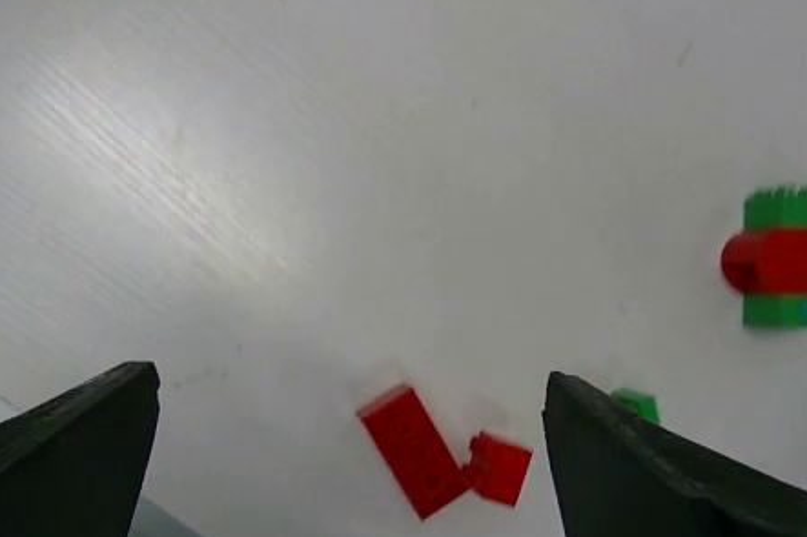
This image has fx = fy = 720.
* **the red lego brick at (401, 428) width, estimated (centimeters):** 3.1
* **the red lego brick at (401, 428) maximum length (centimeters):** 6.7
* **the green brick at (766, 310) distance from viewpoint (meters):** 0.409
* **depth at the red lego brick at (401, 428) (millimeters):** 366
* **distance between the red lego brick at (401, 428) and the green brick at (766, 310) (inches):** 8.8
